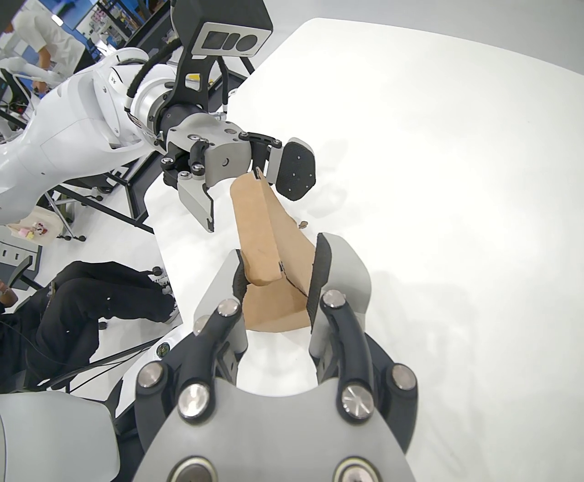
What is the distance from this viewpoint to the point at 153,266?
114.4cm

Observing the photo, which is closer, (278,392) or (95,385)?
(278,392)

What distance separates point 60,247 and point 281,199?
2366 millimetres

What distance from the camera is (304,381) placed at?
0.238 meters

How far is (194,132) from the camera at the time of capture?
0.210 m

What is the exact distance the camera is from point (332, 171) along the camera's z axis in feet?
1.040

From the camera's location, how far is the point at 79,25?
192.9 cm

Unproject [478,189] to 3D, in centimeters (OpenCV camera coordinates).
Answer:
(20.0, -4.9, 22.8)

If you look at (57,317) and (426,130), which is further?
(57,317)

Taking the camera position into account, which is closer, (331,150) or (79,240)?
(331,150)

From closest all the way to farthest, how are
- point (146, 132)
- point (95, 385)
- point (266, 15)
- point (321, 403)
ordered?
point (321, 403), point (266, 15), point (146, 132), point (95, 385)

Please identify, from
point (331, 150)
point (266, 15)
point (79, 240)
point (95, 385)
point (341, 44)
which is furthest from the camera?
point (79, 240)

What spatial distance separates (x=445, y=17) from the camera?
870 mm

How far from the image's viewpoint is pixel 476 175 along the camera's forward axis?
0.766 feet

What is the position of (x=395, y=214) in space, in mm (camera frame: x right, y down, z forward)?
(123, -24, 259)

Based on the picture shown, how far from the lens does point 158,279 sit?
3.249ft

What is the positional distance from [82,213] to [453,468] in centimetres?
250.1

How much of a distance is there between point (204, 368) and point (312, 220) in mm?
255

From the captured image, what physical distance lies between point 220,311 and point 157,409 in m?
0.033

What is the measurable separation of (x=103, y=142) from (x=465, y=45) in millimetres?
508

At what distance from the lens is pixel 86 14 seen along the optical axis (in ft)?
6.197

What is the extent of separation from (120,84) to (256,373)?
37.5cm

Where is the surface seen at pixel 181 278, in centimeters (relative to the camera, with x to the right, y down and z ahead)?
(-18.3, 7.3, 37.2)
